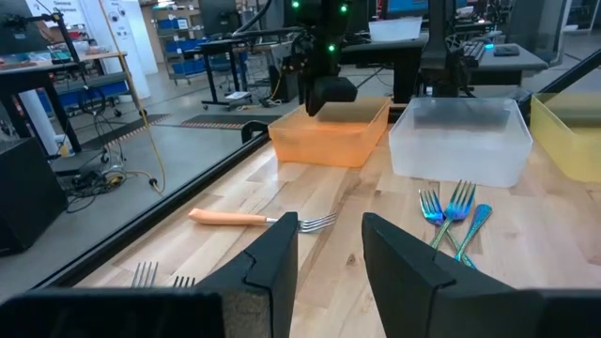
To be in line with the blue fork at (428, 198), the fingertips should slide 16.0 centimeters right.
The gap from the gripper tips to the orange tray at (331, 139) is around 41.2 centimeters.
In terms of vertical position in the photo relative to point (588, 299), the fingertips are further up.
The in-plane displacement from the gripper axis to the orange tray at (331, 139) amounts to 3.5 centimeters right and 6.9 centimeters down.
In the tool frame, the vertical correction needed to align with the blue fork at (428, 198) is 12.0 centimeters down.
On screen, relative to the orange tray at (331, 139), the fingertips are lower.
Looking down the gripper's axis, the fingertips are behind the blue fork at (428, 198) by 28.1 centimeters.
